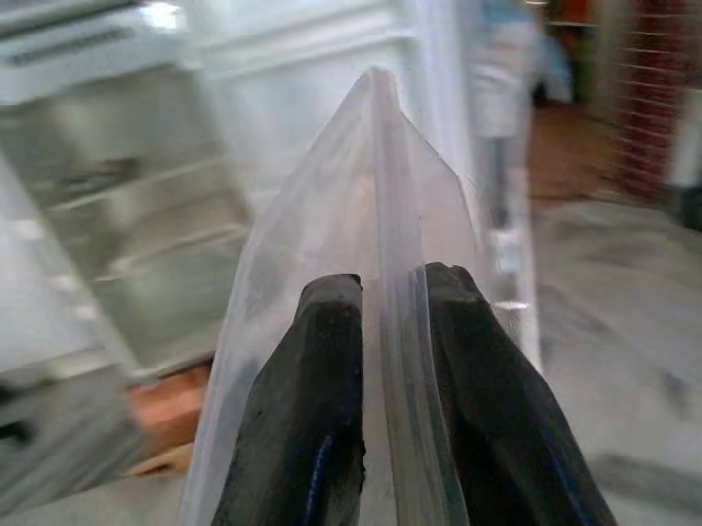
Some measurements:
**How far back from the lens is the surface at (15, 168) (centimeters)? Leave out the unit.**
82.5

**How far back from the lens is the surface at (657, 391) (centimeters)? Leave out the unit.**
91.6

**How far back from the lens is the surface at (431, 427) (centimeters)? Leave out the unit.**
6.7

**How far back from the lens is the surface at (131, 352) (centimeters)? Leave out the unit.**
97.5

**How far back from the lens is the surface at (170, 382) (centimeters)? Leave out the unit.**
103.0

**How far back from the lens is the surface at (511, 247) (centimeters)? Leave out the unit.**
90.4

